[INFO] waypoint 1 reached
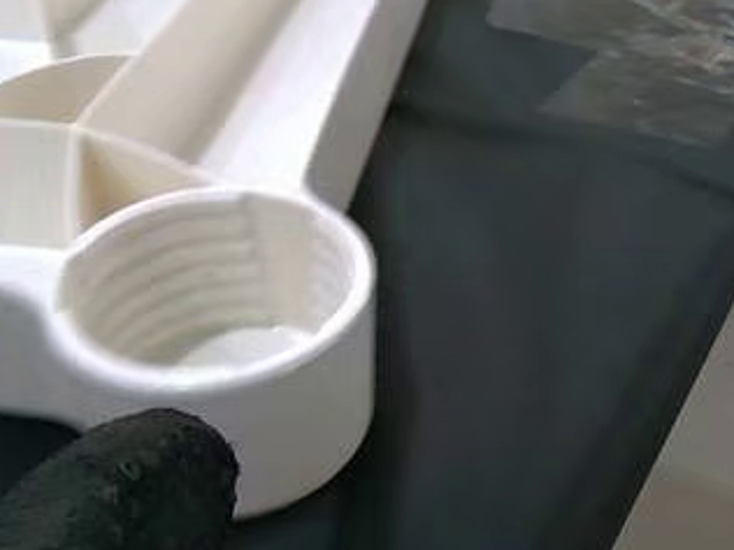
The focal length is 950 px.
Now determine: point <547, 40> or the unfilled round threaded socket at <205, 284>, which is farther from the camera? point <547, 40>
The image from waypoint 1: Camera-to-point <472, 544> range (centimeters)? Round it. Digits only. 17
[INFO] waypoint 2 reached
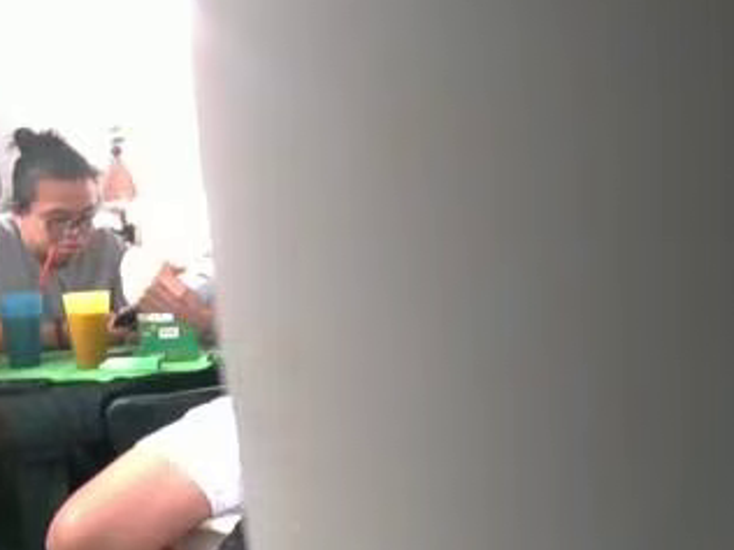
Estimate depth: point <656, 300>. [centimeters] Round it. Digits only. 5
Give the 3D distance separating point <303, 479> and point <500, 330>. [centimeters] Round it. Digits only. 2
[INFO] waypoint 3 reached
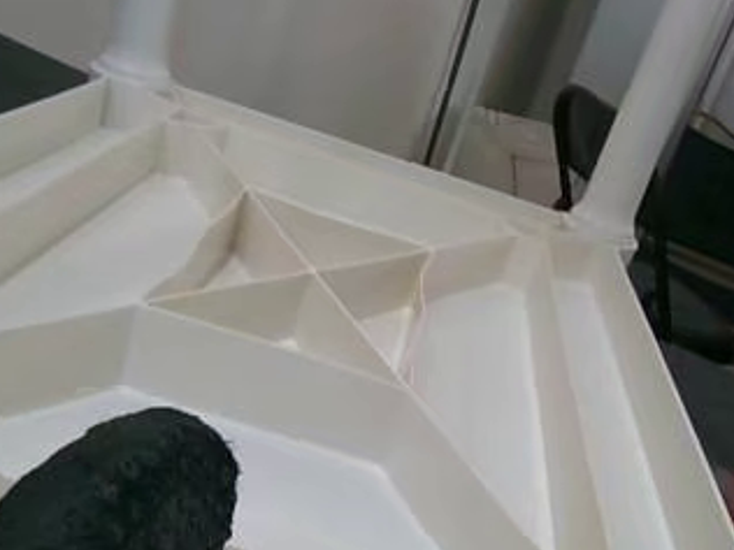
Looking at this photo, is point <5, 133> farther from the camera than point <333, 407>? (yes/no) yes
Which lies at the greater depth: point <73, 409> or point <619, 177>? point <619, 177>
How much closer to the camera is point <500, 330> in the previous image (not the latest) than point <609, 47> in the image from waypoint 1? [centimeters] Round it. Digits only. 29
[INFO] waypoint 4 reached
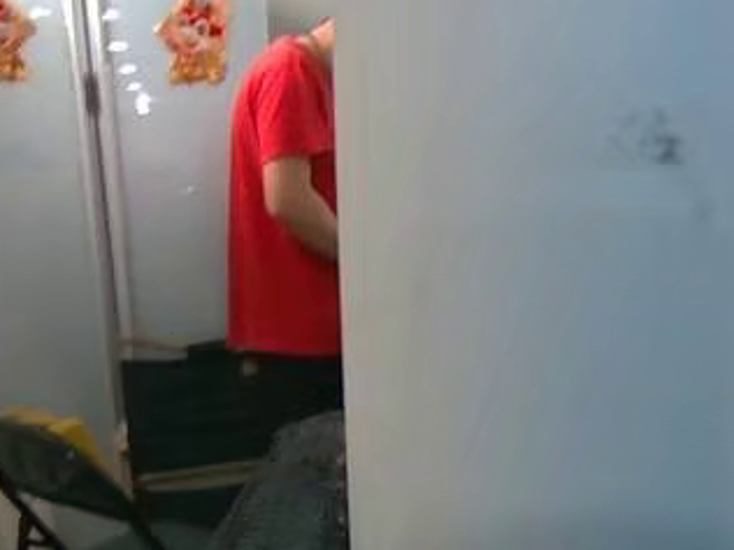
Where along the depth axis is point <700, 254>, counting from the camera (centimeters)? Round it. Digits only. 6
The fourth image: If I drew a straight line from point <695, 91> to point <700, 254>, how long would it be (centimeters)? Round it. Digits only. 1
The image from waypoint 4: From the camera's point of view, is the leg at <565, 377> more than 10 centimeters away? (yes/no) no
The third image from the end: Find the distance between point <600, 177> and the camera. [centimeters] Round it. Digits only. 5
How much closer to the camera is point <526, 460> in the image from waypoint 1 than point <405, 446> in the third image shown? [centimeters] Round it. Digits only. 11
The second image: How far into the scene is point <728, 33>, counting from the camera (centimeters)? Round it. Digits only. 5
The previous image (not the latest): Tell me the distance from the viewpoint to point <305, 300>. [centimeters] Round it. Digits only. 35
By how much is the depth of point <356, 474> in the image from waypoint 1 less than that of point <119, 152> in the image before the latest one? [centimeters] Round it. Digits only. 26
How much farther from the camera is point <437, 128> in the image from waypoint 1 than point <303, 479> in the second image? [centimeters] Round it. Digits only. 24
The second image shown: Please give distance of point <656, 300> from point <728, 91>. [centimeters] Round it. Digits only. 1
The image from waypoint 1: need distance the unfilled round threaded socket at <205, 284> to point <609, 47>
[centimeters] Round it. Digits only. 20
